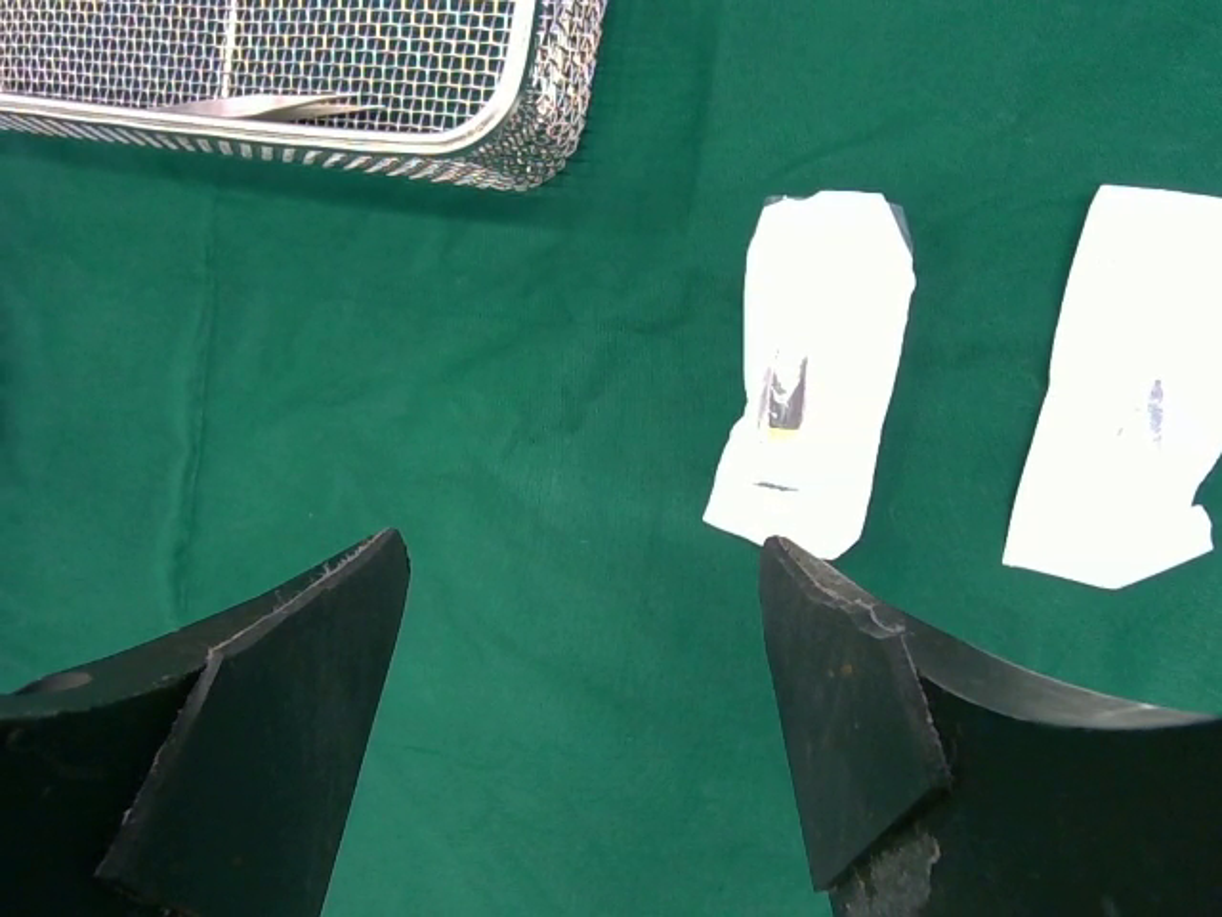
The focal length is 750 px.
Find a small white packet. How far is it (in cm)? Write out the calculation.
Position in the image: (829, 256)
Edge pixels: (745, 354), (893, 385)
Apparent size = √((893 − 745)² + (385 − 354)²) = 151 px
True size ≈ 4.8 cm
Distance = focal length × true size ÷ apparent size = 750 × 4.8 ÷ 151 = 23.8 cm
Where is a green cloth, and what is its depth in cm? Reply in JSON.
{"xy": [264, 363], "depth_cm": 32.6}
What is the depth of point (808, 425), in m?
0.243
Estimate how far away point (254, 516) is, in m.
0.334
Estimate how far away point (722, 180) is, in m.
0.253
